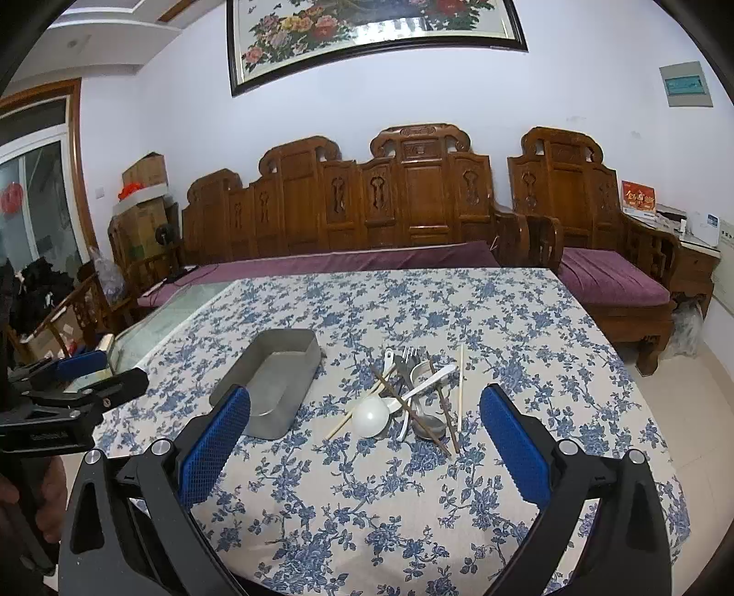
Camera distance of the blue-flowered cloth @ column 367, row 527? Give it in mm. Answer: 232 mm
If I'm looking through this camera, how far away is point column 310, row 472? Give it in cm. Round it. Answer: 30 cm
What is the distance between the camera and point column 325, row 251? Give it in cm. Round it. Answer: 155 cm
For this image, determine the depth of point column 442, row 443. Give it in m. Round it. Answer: 0.32 m
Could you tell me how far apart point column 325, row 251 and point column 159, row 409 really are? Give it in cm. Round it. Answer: 127 cm
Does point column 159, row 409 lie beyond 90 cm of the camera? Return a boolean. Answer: false
